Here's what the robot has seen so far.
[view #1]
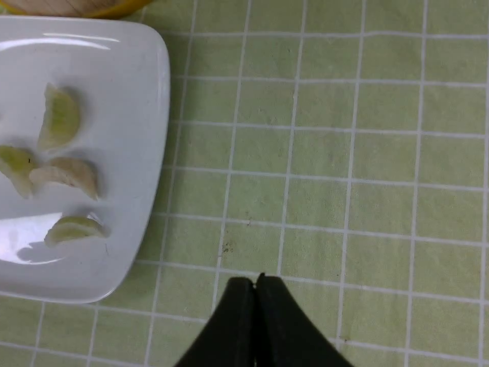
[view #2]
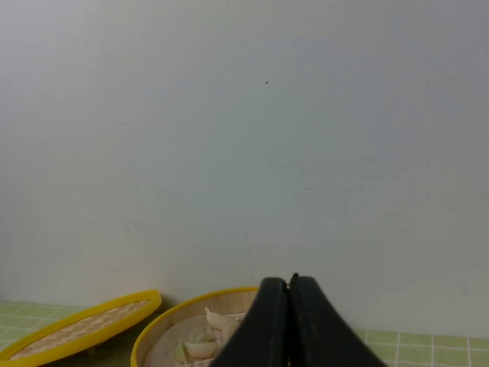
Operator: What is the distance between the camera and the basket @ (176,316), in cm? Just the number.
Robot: 72.8
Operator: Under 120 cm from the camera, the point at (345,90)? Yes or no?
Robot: yes
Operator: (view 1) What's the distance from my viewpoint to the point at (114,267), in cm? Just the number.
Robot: 36.5
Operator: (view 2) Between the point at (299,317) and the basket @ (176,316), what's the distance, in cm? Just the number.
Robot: 67.1
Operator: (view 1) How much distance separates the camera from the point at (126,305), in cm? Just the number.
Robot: 36.7
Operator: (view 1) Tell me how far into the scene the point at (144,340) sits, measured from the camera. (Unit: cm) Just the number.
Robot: 35.9
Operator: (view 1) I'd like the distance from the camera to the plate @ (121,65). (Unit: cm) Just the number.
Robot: 40.1
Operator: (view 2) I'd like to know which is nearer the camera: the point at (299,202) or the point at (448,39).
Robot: point at (448,39)
